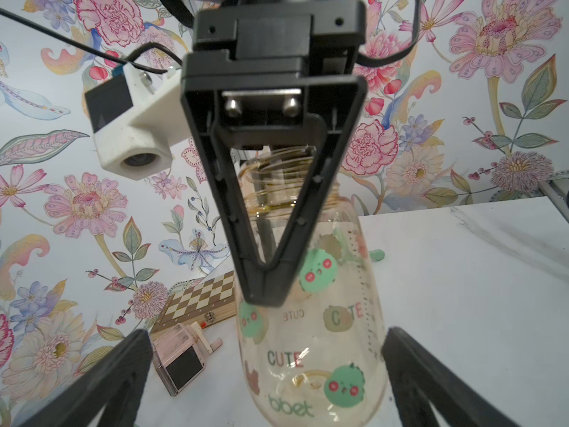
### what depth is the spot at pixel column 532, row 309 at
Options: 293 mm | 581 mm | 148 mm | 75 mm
293 mm

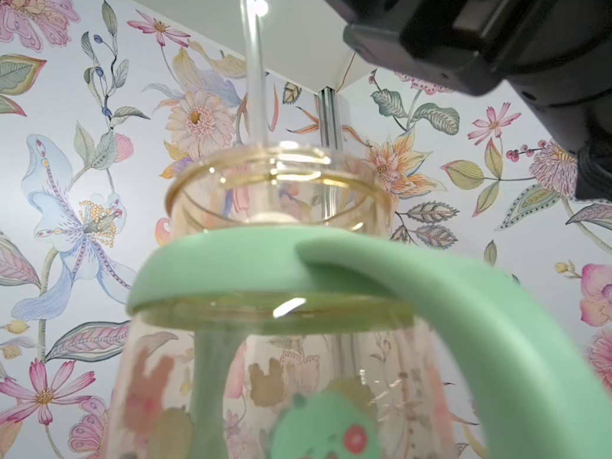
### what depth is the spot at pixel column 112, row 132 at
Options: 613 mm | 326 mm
613 mm

